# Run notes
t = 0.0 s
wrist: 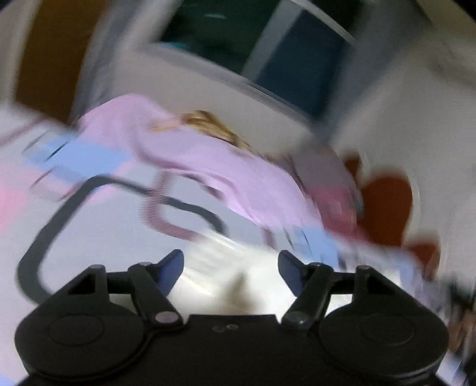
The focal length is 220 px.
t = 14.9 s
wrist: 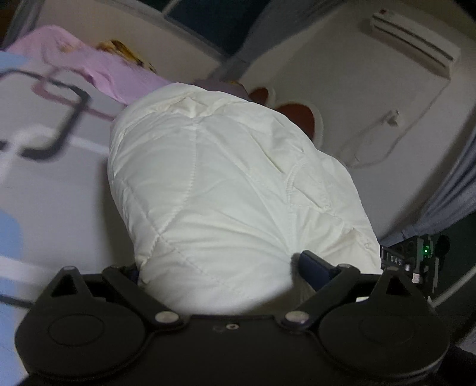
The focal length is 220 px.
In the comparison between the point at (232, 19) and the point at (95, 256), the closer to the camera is the point at (95, 256).
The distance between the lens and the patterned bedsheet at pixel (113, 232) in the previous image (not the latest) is 0.26m.
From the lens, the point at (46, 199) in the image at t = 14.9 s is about 0.19m away.
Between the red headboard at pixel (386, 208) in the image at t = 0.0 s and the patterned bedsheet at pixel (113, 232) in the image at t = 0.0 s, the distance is 1.65m.
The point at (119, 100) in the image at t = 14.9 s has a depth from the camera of 0.44m.
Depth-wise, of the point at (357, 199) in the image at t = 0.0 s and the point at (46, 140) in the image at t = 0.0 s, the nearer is the point at (46, 140) in the image at t = 0.0 s.
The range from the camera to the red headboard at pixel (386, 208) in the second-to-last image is 1.32m.
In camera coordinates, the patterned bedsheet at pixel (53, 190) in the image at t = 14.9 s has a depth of 0.21m.
